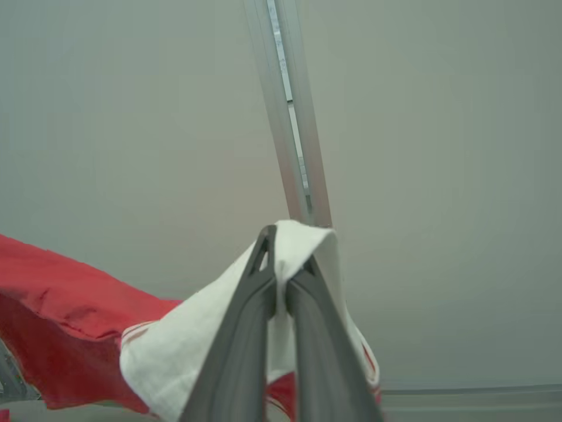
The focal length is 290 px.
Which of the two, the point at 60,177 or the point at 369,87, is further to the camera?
the point at 60,177

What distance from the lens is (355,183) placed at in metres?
0.429

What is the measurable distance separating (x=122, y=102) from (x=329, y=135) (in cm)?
33.0

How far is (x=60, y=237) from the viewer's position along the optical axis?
1.865ft

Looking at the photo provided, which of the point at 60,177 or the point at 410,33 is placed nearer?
the point at 410,33

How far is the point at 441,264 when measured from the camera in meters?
0.437

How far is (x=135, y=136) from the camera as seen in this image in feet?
1.521

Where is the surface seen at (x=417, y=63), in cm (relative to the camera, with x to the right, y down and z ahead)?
(17.0, -18.3, 35.8)

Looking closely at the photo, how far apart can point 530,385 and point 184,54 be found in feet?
2.472

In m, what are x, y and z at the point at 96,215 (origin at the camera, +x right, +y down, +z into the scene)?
(-0.352, 0.010, 0.534)

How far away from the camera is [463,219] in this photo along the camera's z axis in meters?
0.415

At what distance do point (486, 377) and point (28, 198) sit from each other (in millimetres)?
920

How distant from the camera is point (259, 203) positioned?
0.463 metres

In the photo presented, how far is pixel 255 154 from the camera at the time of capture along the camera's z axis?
43.8cm

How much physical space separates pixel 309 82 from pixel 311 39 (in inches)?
2.03

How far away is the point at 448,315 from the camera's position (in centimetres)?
46.0

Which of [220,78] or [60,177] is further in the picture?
[60,177]

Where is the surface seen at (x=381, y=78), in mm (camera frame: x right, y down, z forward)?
(130, -171, 373)

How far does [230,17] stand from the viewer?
0.379 meters

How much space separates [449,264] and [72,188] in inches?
26.19

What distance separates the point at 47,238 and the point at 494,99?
0.810m
